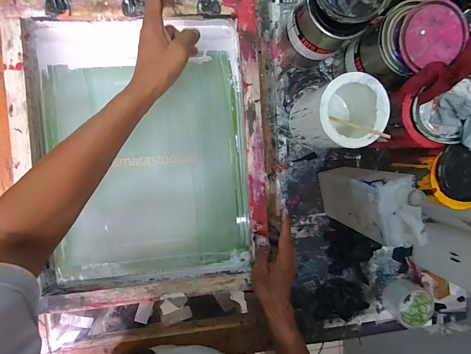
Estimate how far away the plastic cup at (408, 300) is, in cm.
57.5
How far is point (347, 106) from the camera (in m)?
0.406
